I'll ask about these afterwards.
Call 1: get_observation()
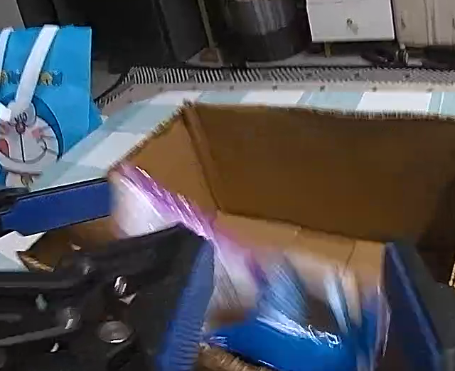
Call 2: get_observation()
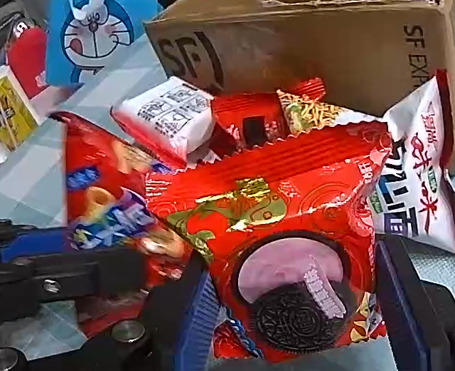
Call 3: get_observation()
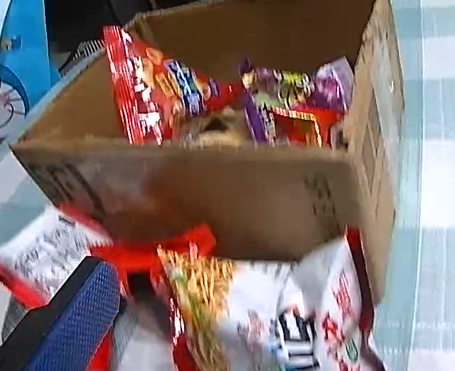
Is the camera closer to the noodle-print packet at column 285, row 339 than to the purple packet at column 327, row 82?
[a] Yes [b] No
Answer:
a
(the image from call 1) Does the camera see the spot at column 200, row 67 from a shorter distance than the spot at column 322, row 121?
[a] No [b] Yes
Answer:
a
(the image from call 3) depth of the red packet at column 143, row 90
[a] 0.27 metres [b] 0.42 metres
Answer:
a
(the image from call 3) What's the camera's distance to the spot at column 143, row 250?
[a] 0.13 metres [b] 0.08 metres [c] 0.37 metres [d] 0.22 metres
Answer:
d
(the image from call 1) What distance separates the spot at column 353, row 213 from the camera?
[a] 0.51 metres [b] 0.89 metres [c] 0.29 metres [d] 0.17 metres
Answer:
c
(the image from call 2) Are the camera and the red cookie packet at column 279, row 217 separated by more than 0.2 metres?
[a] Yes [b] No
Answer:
b
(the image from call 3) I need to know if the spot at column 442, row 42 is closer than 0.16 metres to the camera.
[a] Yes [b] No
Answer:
b
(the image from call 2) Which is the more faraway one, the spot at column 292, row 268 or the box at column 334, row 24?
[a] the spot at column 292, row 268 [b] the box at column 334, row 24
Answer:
b
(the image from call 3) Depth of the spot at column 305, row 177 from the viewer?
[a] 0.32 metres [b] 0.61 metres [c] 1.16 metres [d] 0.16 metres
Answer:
d
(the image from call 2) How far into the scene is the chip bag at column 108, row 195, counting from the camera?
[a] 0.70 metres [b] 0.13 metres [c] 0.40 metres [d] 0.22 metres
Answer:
d
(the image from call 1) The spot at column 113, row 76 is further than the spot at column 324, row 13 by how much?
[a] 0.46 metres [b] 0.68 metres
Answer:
b
